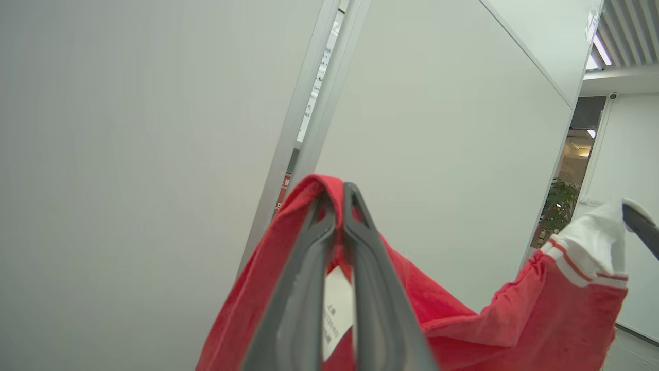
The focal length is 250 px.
Is the surface at (474,225) nearer than 60 cm to the camera or not?
(a) No
(b) Yes
a
what depth is the surface at (131,211) at
(a) 18 cm
(b) 35 cm
(c) 9 cm
(d) 69 cm
b
Depth reading at the surface at (469,300)?
(a) 82 cm
(b) 257 cm
(c) 46 cm
(d) 145 cm
a
Give me the range from the camera to the surface at (122,51).
(a) 33 cm
(b) 22 cm
(c) 51 cm
(d) 78 cm
a
Who's farther from the camera here, the surface at (138,74) or the surface at (195,248)?
(a) the surface at (138,74)
(b) the surface at (195,248)
b
Camera-to-surface at (173,152) range?
(a) 37 cm
(b) 68 cm
(c) 20 cm
a
